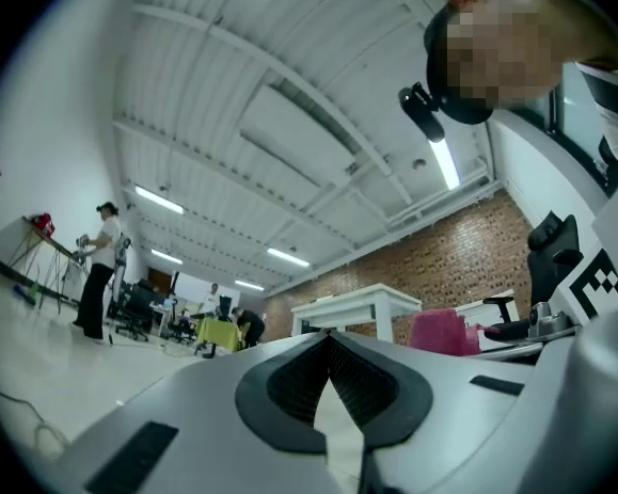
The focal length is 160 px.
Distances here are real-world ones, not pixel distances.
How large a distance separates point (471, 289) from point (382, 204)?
83.25 inches

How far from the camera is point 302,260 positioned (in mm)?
4249

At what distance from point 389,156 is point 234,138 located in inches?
91.95

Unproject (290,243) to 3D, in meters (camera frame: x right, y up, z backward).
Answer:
(-0.483, 0.086, -4.285)

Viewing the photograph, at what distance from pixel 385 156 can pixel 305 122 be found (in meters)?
1.30

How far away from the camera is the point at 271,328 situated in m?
5.65

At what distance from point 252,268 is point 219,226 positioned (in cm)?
228.6

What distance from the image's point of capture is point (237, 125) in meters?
1.92

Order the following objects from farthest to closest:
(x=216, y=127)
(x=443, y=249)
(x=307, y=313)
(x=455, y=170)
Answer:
1. (x=443, y=249)
2. (x=216, y=127)
3. (x=455, y=170)
4. (x=307, y=313)

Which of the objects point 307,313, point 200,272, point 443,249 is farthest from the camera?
point 200,272

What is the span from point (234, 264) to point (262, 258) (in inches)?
50.00

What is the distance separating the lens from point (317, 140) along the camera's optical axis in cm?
177.1

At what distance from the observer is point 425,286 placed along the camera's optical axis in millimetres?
2283

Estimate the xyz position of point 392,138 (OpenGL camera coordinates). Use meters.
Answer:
(1.139, 1.557, -1.860)

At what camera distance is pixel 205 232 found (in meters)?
4.06

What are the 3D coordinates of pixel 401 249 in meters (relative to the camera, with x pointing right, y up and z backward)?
(1.854, -0.034, -2.926)

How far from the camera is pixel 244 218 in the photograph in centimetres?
356.1

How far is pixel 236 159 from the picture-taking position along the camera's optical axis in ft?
7.83

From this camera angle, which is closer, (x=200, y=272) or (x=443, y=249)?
(x=443, y=249)

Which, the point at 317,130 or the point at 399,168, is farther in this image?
the point at 399,168

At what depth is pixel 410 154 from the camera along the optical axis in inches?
78.31

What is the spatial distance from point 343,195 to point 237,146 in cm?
195.2
